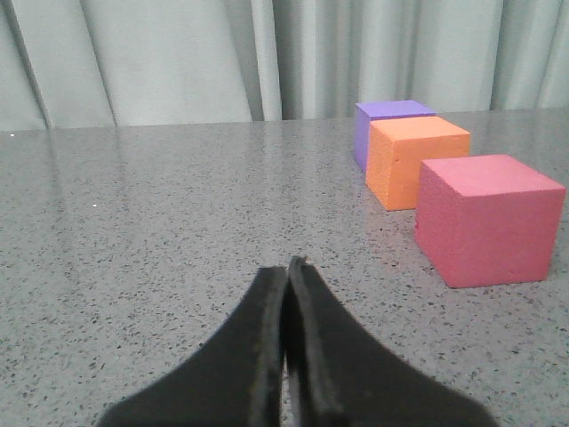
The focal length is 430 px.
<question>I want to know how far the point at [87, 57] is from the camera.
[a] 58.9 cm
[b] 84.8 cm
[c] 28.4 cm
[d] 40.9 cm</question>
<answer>[a] 58.9 cm</answer>
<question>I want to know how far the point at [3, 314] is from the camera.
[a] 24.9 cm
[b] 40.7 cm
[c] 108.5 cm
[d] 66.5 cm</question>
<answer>[a] 24.9 cm</answer>
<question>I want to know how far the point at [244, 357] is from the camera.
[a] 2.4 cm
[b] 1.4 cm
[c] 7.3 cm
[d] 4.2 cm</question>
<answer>[c] 7.3 cm</answer>
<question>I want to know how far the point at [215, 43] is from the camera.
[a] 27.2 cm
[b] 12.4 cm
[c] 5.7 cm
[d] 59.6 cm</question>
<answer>[d] 59.6 cm</answer>
